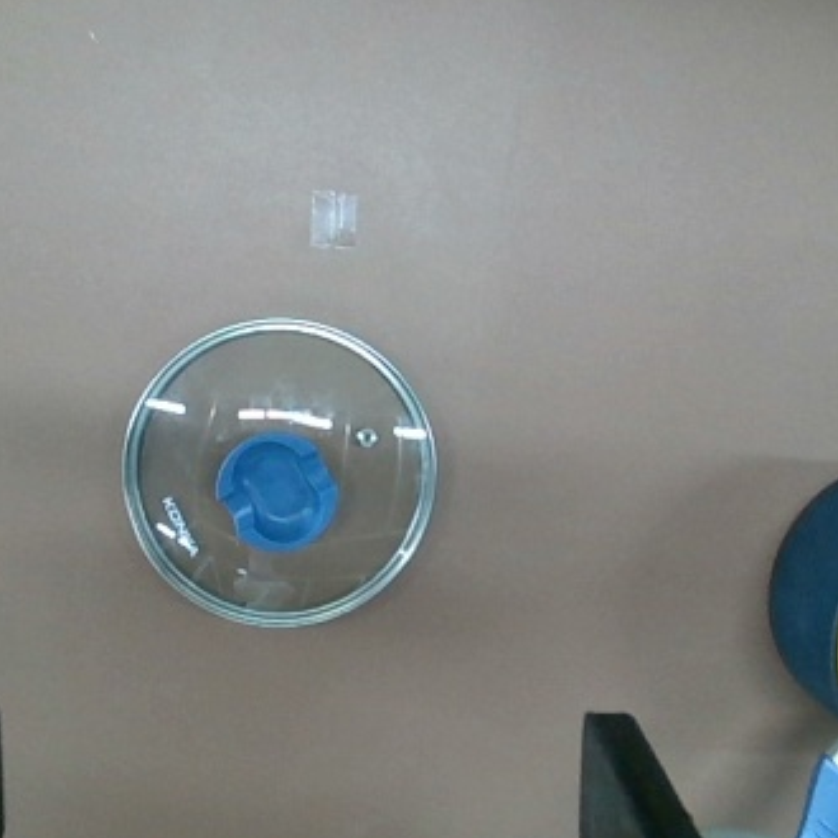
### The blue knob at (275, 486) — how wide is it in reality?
0.054 m

